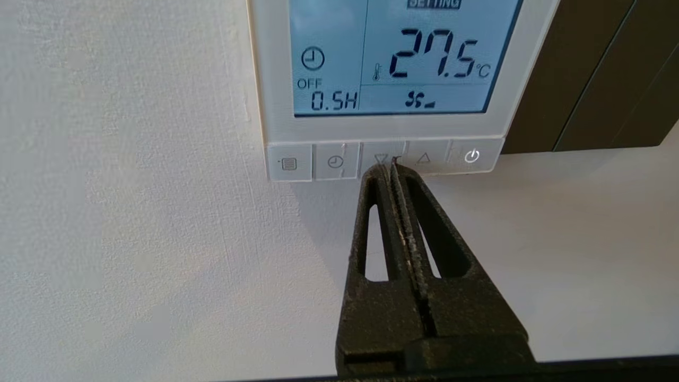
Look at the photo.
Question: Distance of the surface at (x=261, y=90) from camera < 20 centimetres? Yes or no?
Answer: Yes

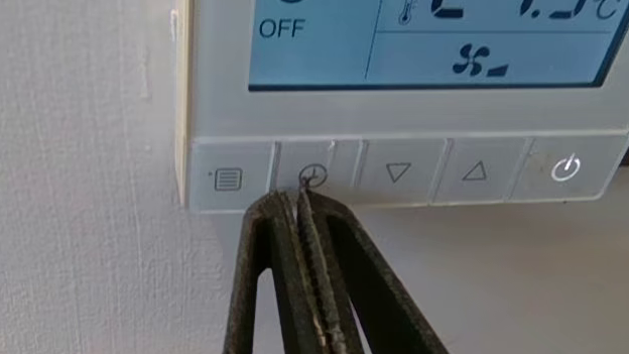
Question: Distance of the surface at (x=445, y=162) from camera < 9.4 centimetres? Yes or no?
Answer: No

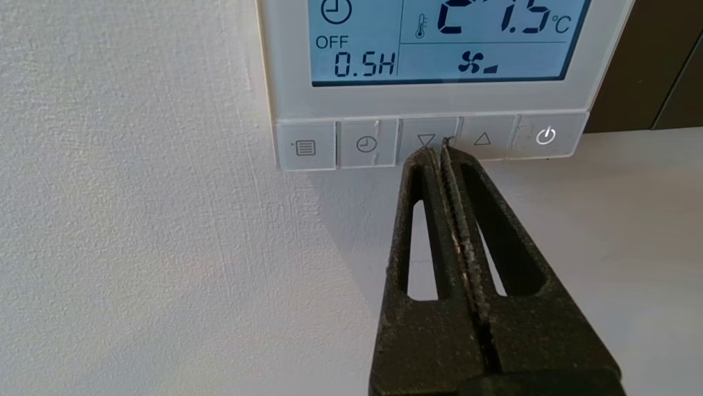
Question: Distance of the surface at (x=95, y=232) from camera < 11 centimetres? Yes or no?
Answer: No

